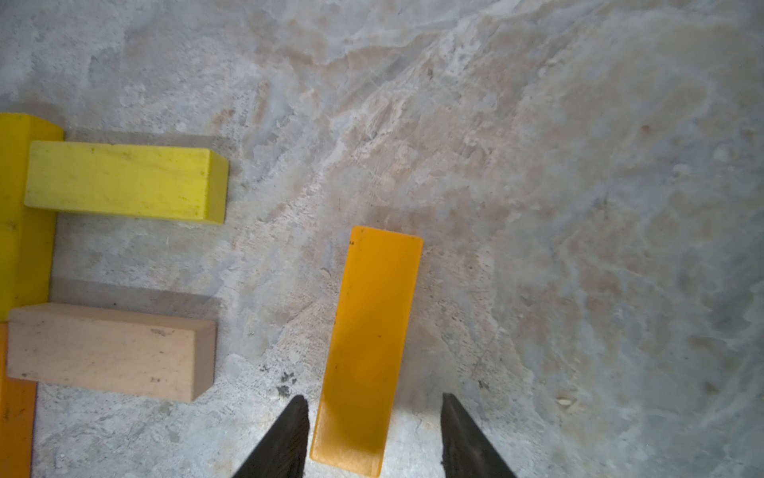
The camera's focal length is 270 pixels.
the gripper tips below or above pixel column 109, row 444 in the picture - Above.
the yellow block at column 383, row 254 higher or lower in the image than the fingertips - Higher.
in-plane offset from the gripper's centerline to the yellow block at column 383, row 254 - 4 millimetres to the right, 40 millimetres up.
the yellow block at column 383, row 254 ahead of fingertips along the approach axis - 31 millimetres.
